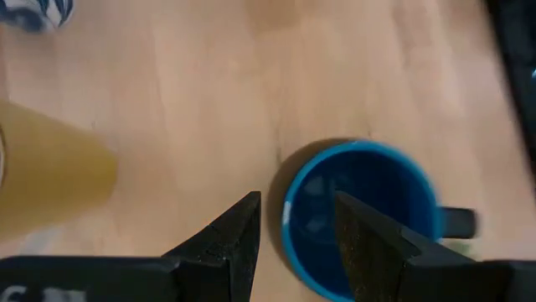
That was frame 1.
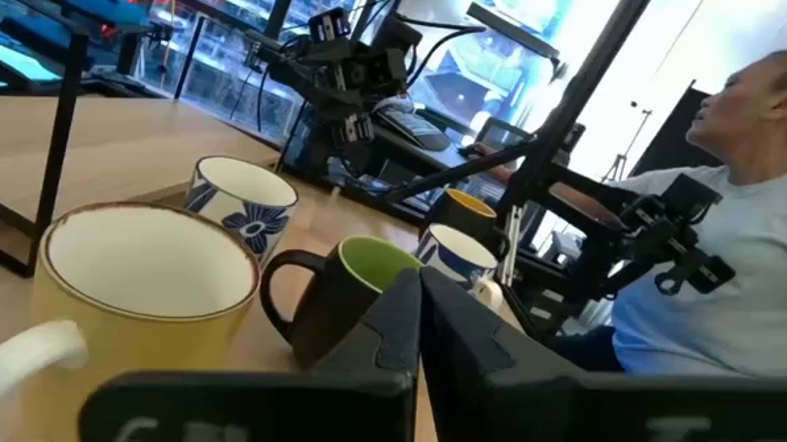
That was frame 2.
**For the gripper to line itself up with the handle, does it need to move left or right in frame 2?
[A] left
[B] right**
[A] left

